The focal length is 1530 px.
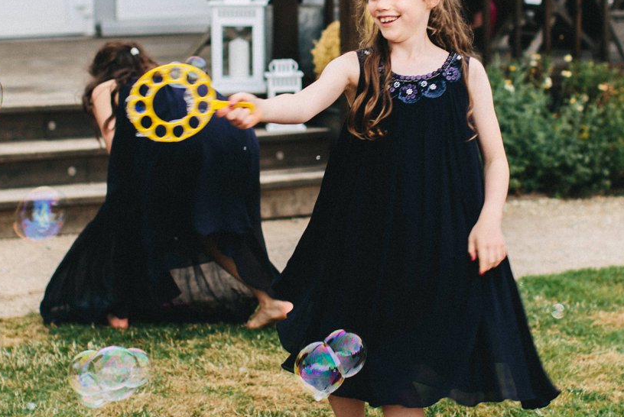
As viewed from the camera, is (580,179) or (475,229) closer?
(475,229)

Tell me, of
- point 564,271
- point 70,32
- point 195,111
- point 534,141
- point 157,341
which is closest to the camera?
point 195,111

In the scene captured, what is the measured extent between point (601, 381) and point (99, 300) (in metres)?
1.88

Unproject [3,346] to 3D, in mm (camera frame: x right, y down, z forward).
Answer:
(-1097, 489, 5531)

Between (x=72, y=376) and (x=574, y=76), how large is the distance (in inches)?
196

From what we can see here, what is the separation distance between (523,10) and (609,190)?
132cm

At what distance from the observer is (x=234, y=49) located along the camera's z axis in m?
8.24

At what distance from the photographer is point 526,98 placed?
8.24m

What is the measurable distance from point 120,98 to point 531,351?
2.06 meters

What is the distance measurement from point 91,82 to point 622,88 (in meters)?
3.85

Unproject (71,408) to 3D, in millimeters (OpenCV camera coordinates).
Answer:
(-750, 622, 4860)

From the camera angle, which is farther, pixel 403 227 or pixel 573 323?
pixel 573 323

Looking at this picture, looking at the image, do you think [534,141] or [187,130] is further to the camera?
[534,141]

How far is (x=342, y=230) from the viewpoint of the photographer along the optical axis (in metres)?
4.03

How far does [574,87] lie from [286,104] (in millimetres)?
5099

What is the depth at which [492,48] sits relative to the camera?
28.6ft

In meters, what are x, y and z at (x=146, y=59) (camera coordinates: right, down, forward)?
(-0.58, -0.53, 5.42)

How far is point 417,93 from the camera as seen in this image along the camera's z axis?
394 centimetres

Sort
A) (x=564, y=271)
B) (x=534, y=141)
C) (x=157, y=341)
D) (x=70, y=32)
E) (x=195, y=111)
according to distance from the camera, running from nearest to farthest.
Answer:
1. (x=195, y=111)
2. (x=157, y=341)
3. (x=564, y=271)
4. (x=534, y=141)
5. (x=70, y=32)

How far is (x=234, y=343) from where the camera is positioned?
18.1ft

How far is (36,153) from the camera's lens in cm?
761

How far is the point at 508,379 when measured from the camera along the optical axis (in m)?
3.89

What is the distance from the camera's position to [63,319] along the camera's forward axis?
5792 mm
